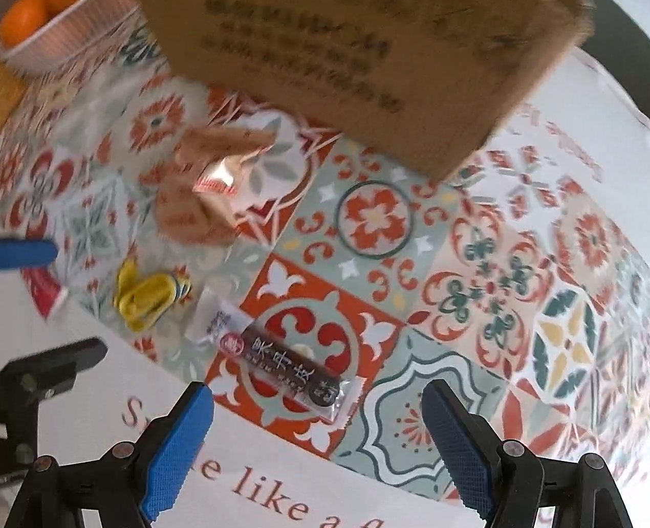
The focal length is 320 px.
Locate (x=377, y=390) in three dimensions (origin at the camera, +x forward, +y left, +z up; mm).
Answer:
(180, -33, -77)

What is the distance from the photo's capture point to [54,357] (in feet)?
0.280

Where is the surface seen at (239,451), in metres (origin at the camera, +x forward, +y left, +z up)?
(0.169, 0.055, -0.118)

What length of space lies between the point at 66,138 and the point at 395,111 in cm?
28.6

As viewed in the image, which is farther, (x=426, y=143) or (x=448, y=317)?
(x=448, y=317)

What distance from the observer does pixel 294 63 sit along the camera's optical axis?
15.0cm

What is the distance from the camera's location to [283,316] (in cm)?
18.6

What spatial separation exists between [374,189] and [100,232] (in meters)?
0.199

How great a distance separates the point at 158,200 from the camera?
17.9 centimetres

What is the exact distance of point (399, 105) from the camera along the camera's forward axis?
0.483 ft

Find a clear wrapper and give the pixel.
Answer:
(282, 364)

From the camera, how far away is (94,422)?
0.166m

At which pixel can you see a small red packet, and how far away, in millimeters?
(45,287), 167 millimeters

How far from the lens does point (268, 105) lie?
0.688 ft

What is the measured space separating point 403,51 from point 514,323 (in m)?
0.182

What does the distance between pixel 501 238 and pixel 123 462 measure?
9.48 inches

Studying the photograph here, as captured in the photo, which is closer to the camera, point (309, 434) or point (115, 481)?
point (115, 481)

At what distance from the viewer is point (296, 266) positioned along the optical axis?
190 millimetres

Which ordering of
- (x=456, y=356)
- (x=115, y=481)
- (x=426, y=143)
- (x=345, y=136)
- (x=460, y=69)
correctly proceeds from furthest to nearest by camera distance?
(x=345, y=136) > (x=456, y=356) > (x=426, y=143) > (x=460, y=69) > (x=115, y=481)
